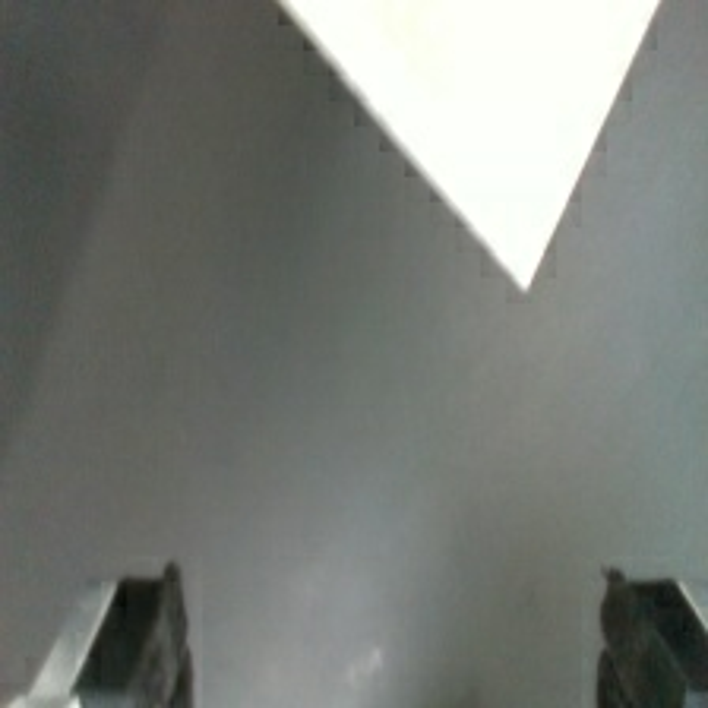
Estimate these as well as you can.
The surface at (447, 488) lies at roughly 16.0 cm from the camera.
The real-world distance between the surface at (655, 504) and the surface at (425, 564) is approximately 8.1 cm.
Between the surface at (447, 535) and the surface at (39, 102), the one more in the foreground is the surface at (39, 102).
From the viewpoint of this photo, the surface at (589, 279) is 14.7 cm away.
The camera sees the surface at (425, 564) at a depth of 16.7 cm.
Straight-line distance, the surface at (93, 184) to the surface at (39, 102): 1.5 cm.
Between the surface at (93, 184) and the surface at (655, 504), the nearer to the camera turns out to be the surface at (93, 184).
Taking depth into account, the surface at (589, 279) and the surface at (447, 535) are 6.3 cm apart.
